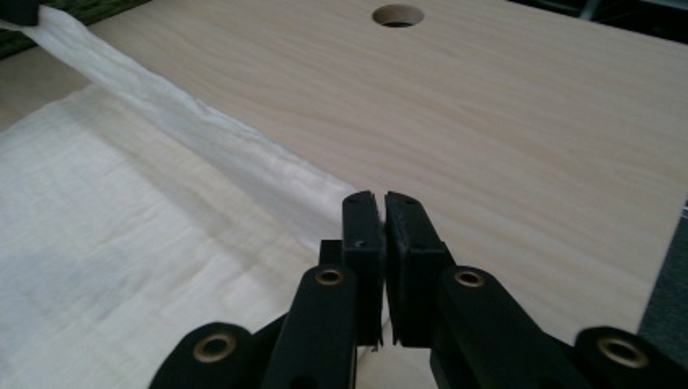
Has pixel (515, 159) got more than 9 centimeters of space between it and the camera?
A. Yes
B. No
A
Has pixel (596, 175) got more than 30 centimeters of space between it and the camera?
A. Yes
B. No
B
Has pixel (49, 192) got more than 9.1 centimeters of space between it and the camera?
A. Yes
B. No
A
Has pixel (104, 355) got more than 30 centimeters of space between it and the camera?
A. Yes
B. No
B
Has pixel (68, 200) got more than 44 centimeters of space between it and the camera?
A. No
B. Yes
A
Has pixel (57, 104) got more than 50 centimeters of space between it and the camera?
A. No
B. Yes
A
